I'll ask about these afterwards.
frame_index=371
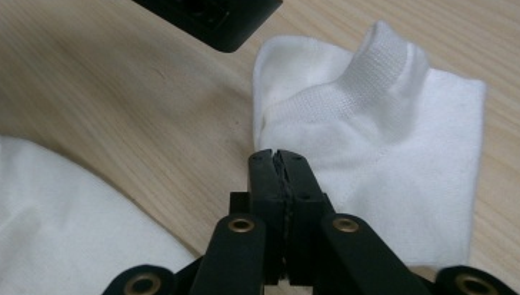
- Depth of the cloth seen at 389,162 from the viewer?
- 0.099 m
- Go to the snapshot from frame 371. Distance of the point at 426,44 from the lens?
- 0.167 m
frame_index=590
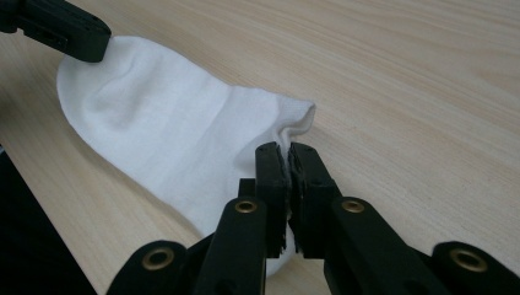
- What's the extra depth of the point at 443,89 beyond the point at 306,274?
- 0.038 m
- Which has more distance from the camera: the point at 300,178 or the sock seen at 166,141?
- The sock seen at 166,141
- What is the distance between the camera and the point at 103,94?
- 0.160 m
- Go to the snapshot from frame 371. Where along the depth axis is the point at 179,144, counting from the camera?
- 0.131 m
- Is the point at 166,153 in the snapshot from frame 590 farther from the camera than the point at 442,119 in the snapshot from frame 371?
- Yes
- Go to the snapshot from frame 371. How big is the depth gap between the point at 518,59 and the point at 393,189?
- 0.072 m
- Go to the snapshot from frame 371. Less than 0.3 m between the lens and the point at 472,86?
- Yes
